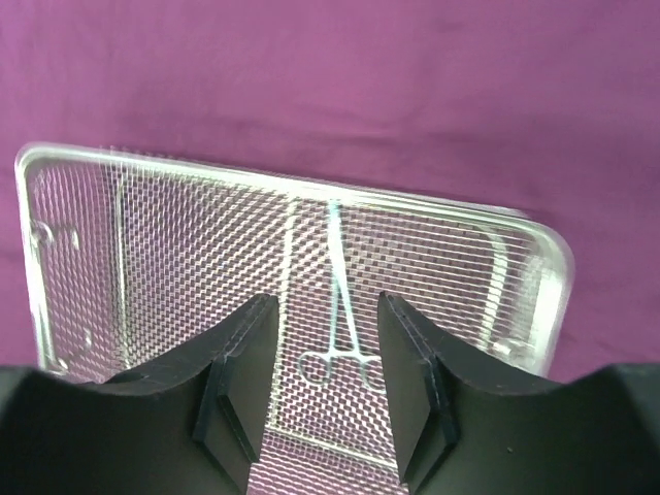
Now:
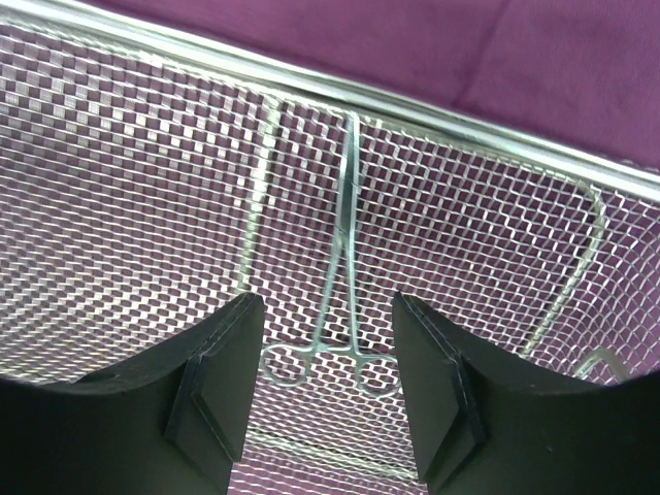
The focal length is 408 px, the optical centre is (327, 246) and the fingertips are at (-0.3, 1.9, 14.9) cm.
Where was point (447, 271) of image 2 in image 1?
[409, 298]
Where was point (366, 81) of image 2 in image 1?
[340, 180]
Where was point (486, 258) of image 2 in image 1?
[432, 286]
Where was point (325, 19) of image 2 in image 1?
[313, 152]
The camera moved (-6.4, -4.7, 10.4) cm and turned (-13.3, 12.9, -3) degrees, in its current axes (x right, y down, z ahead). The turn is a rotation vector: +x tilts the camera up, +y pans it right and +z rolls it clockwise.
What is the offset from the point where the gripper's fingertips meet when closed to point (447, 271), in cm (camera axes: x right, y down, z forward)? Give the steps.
Match in image 1: (409, 298)
Lens distortion: small
With the camera's turn undone = (409, 298) rotated by (13.3, -12.9, 3) degrees = (315, 204)
Disparity in x = 315 - 447 = -132 px
Pixels from centre = 315 - 327 = -12 px
Depth = (focal length × move right - pixels from centre × move ahead) / disparity = (408 × (-6.4) - (-12) × 10.4) / (-132) = (-2611.2 - (-124.8)) / (-132) = -2486.4 / (-132) = 18.8 cm
Right of the camera = (x - centre x) × depth / focal length = (447 - 327) × 18.8 / 408 = 5.5 cm
Down from the camera = (y - centre y) × depth / focal length = (271 - 246) × 18.8 / 408 = 1.2 cm
From the fingertips = (right, down, depth) - fingertips = (5.5, 1.2, 18.8) - (-0.3, 1.9, 14.9) = (5.8, -0.7, 3.9) cm
Between the fingers? no
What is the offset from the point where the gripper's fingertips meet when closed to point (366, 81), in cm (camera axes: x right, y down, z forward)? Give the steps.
Match in image 1: (340, 180)
Lens distortion: small
With the camera's turn undone = (340, 180) rotated by (13.3, -12.9, 3) degrees = (251, 73)
Disparity in x = 251 - 366 = -115 px
Pixels from centre = 251 - 327 = -76 px
Depth = (focal length × move right - pixels from centre × move ahead) / disparity = (408 × (-6.4) - (-76) × 10.4) / (-115) = (-2611.2 - (-790.4)) / (-115) = -1820.8 / (-115) = 15.8 cm
Right of the camera = (x - centre x) × depth / focal length = (366 - 327) × 15.8 / 408 = 1.5 cm
Down from the camera = (y - centre y) × depth / focal length = (81 - 246) × 15.8 / 408 = -6.4 cm
From the fingertips = (right, down, depth) - fingertips = (1.5, -6.4, 15.8) - (-0.3, 1.9, 14.9) = (1.8, -8.3, 0.9) cm
Between the fingers? no
